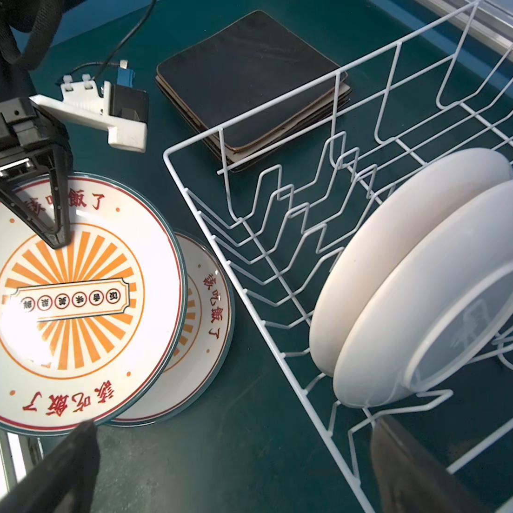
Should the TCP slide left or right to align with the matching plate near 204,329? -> Left, as far as I can tell.
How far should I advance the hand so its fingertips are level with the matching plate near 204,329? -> Roughly 21 cm ahead of the tips.
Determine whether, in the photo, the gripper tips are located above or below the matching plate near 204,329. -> In the photo, the gripper tips are below the matching plate near 204,329.
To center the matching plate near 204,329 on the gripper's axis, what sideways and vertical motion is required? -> It's 3 cm to the left and 12 cm down in the gripper's frame.
